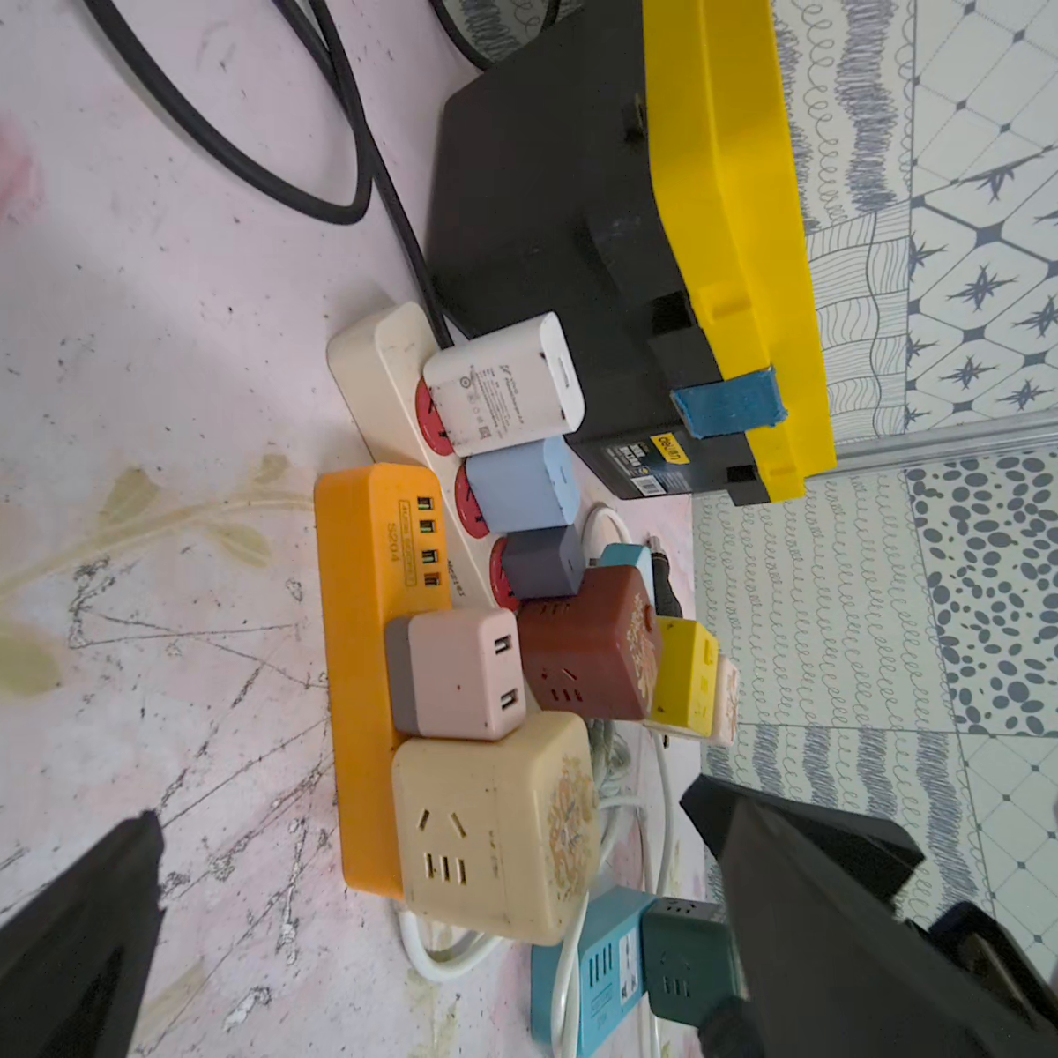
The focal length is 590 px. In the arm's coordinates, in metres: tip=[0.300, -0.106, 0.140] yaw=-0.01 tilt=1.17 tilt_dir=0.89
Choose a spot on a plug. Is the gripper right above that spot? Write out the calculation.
Plug: at (456, 670)
Going straight down, the gripper lands at: (77, 805)
Error right in the image ≈ 0.089 m
Error up in the image ≈ 0.037 m
Image right, in the arm's axes = (cos(yaw), sin(yaw)) = (cos(-0.01), sin(-0.01)) = (1.000, -0.010)
Image up, in the arm's axes = (-sin(yaw), cos(yaw)) = (0.010, 1.000)
Move = error right × image right + error up × image up = 0.089 × (1.000, -0.010) + 0.037 × (0.010, 1.000) = (0.089, 0.036) m
Goal = tip + move = (0.300, -0.106) + (0.089, 0.036) = (0.389, -0.070) m
Distance to move = √(0.089² + 0.036²) = 0.096 m
Lined up (within 0.02 m)? 0.096 ≥ 0.02, so no
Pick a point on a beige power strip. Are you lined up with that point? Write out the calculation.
Beige power strip: at (380, 354)
Going straight down, the gripper lands at: (77, 805)
Error right in the image ≈ 0.074 m
Error up in the image ≈ 0.159 m
Image right, in the arm's axes = (cos(yaw), sin(yaw)) = (cos(-0.01), sin(-0.01)) = (1.000, -0.010)
Image up, in the arm's axes = (-sin(yaw), cos(yaw)) = (0.010, 1.000)
Move = error right × image right + error up × image up = 0.074 × (1.000, -0.010) + 0.159 × (0.010, 1.000) = (0.076, 0.158) m
Goal = tip + move = (0.300, -0.106) + (0.076, 0.158) = (0.376, 0.052) m
Distance to move = √(0.076² + 0.158²) = 0.175 m
Lined up (within 0.02 m)? 0.175 ≥ 0.02, so no
